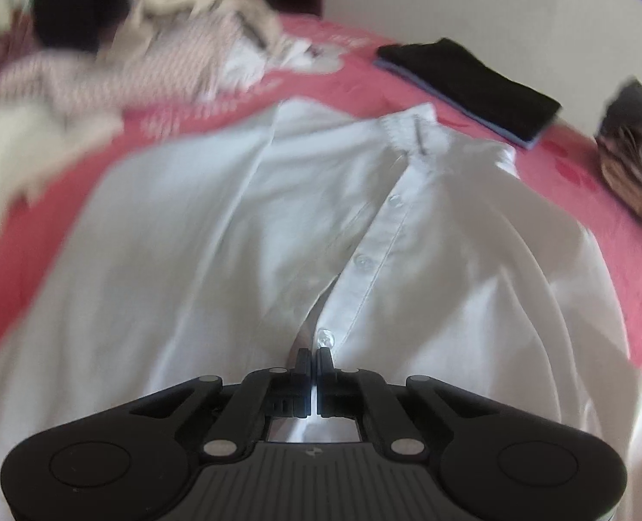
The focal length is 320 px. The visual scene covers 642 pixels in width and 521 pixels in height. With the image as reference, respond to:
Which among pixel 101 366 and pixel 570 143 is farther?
pixel 570 143

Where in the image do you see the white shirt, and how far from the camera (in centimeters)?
(197, 259), 21.7 centimeters

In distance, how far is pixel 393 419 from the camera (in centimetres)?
6.3

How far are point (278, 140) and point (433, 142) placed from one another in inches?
6.55

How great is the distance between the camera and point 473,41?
1.015 metres

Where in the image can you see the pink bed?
(29,294)

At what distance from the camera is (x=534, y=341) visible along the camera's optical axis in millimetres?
173

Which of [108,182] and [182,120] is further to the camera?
[182,120]

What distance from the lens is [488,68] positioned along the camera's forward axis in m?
0.467

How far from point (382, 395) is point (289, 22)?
35.26 inches

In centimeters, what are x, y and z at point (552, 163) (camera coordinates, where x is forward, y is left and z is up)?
(34.8, -32.3, 14.1)

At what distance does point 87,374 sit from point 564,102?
1.521m

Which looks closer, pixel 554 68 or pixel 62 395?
pixel 62 395

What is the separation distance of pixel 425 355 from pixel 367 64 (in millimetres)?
496

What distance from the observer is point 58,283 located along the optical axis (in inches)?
7.41

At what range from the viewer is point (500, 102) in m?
0.402

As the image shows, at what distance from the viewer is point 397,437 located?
0.056m

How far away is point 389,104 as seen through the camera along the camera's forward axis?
38.1 centimetres

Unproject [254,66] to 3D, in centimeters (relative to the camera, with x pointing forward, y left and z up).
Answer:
(39.1, 9.3, 27.9)
